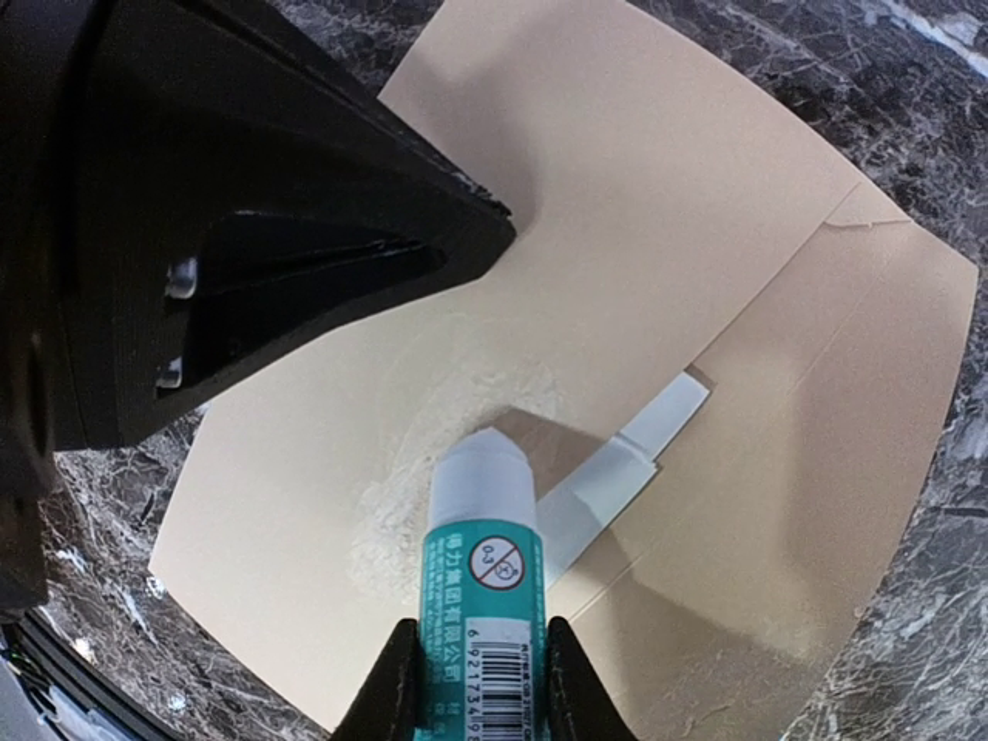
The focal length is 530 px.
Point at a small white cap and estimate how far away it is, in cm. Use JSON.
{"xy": [482, 479], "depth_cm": 9.6}
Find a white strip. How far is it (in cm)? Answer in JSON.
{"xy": [588, 500], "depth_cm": 11.0}
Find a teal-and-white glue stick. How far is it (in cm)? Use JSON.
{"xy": [482, 625], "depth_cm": 7.7}
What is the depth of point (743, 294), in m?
0.09
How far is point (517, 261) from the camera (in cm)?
10.5
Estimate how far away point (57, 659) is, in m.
0.23
